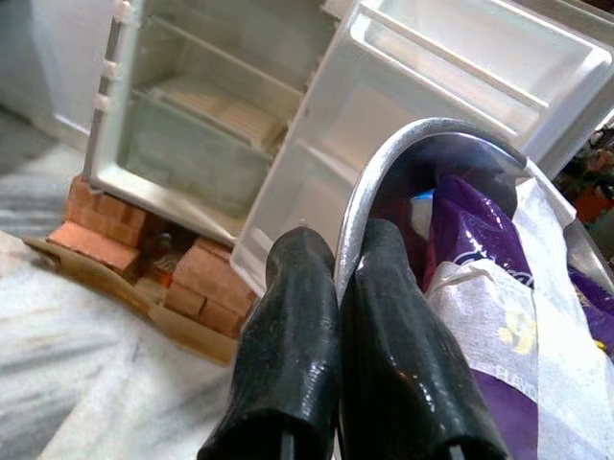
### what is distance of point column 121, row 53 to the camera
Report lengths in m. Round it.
0.79 m

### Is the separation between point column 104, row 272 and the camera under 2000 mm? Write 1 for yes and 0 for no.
1

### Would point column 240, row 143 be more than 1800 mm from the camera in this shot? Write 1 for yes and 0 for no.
0

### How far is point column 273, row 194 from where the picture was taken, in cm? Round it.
79 cm

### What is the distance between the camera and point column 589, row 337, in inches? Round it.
5 in

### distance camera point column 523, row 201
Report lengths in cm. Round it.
15 cm

